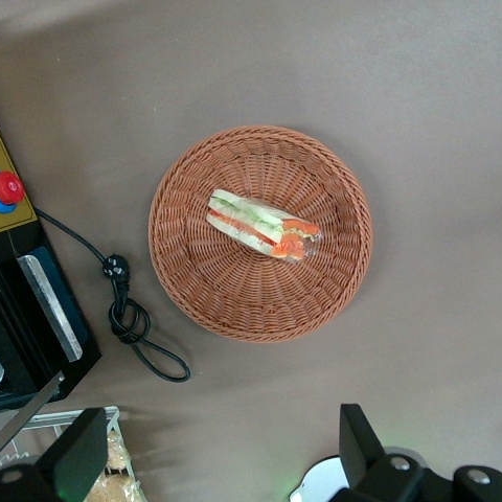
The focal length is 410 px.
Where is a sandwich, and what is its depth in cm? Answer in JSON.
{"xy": [260, 224], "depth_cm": 47.7}
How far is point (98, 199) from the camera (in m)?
0.58
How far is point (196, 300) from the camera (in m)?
0.57
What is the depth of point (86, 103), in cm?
54.1
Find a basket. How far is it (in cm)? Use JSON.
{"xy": [195, 272], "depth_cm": 58.6}
